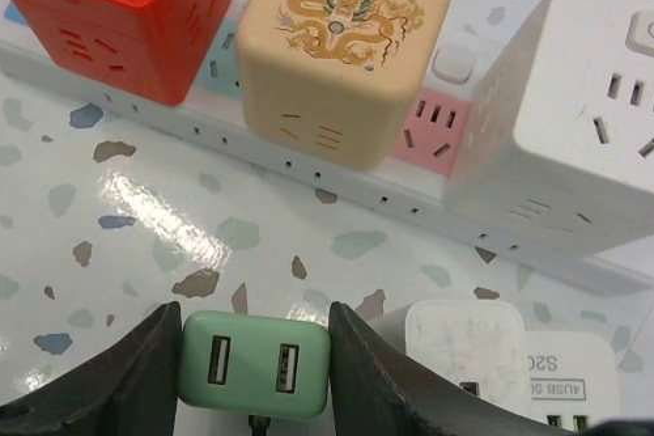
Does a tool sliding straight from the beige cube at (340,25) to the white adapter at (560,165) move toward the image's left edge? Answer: no
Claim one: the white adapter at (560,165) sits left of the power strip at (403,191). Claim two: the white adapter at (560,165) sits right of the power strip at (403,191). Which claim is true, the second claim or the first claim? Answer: the second claim
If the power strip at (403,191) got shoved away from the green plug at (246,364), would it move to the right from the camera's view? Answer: yes
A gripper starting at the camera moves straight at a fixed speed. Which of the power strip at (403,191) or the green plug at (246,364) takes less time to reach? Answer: the green plug
